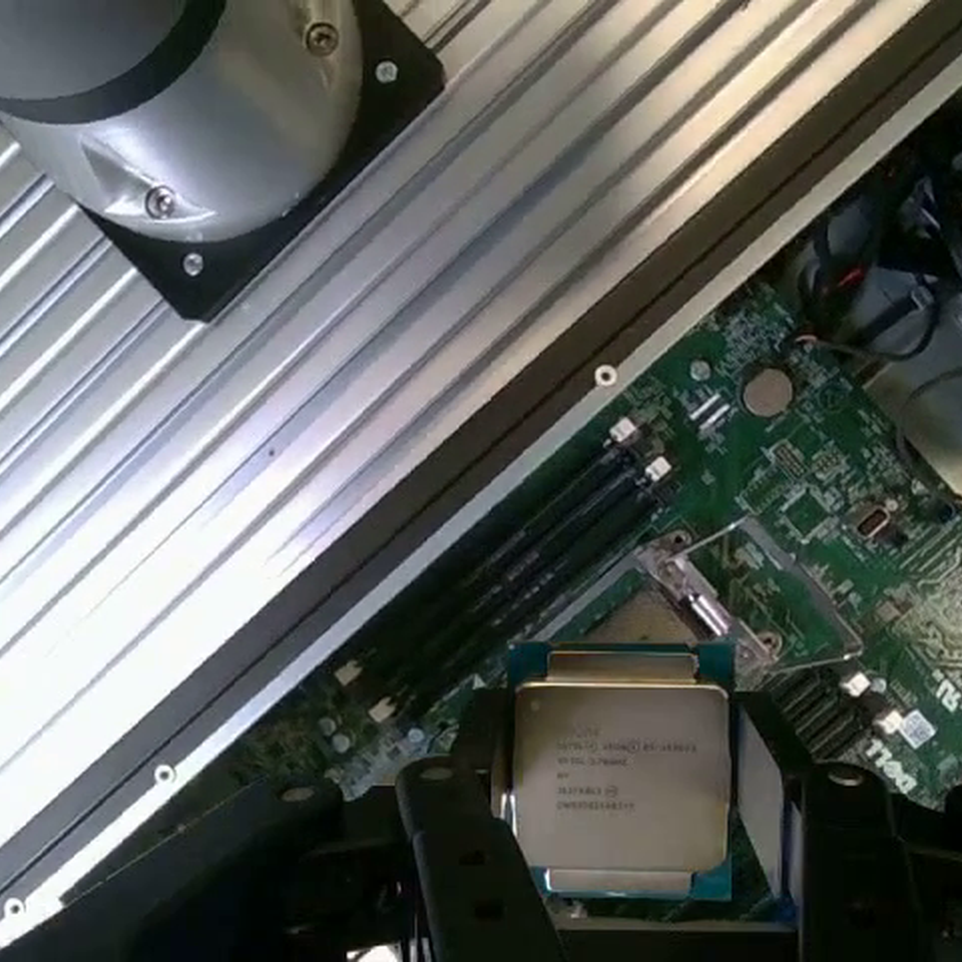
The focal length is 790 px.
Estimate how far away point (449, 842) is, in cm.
8.7
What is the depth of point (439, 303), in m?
0.350
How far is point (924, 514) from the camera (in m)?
0.317
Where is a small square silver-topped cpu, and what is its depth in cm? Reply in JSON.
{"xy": [620, 770], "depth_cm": 13.6}
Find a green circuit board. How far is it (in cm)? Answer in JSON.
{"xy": [810, 475], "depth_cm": 31.9}
